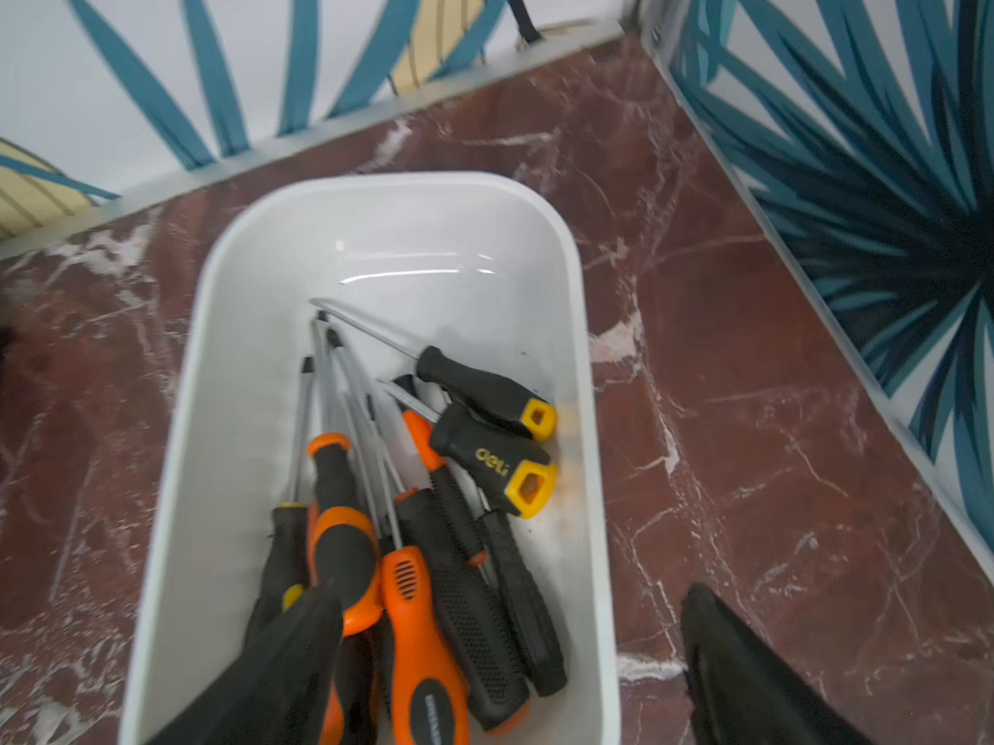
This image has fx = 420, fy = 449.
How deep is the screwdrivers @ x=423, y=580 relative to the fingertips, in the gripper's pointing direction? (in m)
0.056
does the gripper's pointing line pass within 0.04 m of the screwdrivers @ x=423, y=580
no
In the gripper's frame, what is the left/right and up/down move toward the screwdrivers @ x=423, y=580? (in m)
0.035 to the left, then 0.064 down
